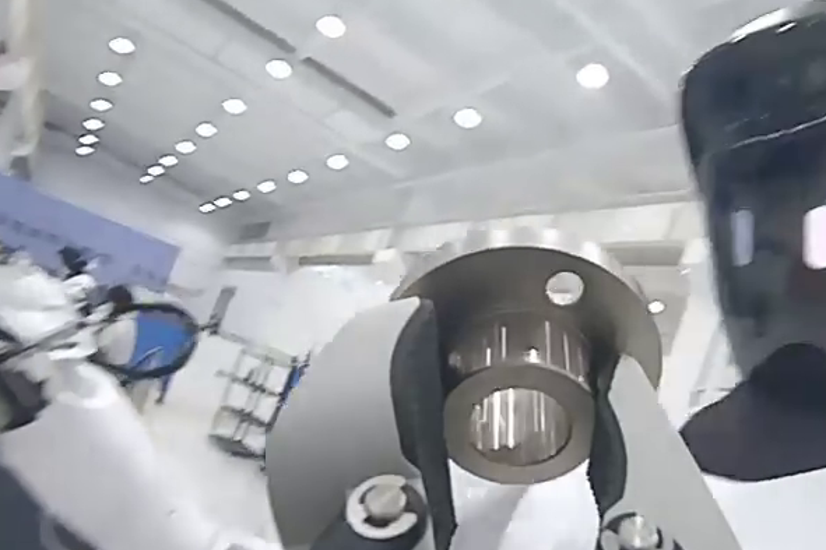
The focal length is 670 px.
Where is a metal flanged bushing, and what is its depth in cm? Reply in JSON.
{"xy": [537, 316], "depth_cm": 13.2}
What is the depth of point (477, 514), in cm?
53.3
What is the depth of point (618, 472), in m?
0.110
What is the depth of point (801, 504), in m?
0.329
